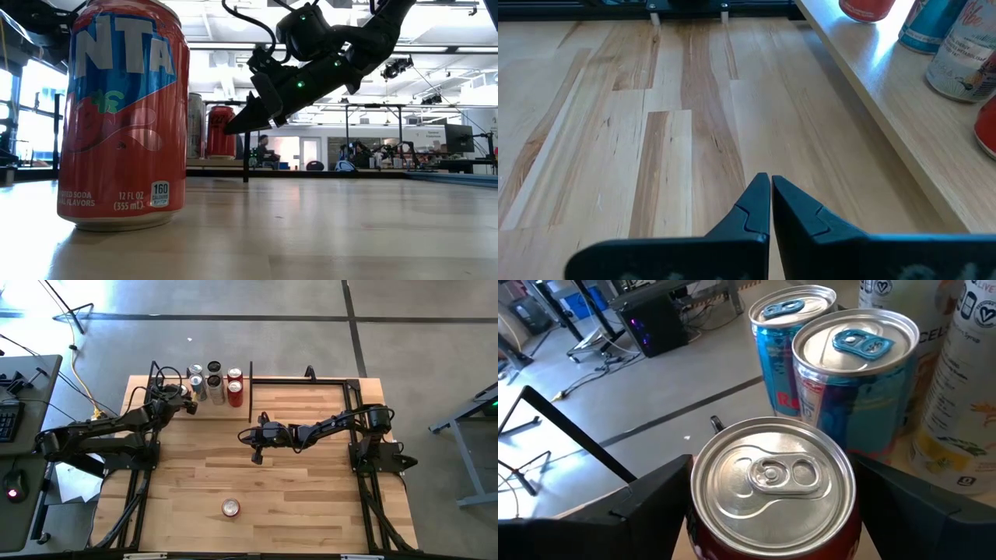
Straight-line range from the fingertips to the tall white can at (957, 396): 106 mm.
